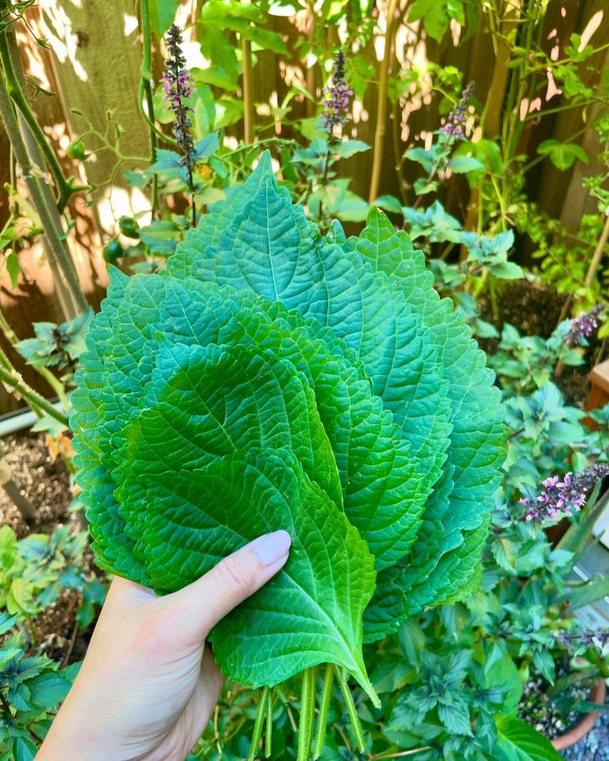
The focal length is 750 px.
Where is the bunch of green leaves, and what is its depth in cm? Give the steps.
Pixel: (290, 431)
Endpoints: (203, 217), (373, 697)
Apparent span = sqrt((373 - 203)**2 + (697 - 217)**2) = 509 px
Real span ~ 26.7 cm
Depth = focal length * real span / apparent span = 750 * 26.7 / 509 = 39.3 cm
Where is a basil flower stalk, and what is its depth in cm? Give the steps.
Pixel: (180, 103)
Endpoints: (172, 24), (194, 223)
Apparent span = sqrt((194 - 172)**2 + (223 - 24)**2) = 200 px
Real span ~ 15.3 cm
Depth = focal length * real span / apparent span = 750 * 15.3 / 200 = 57.4 cm
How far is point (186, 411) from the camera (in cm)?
37.7
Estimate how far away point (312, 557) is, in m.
0.40
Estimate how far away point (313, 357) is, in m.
0.39
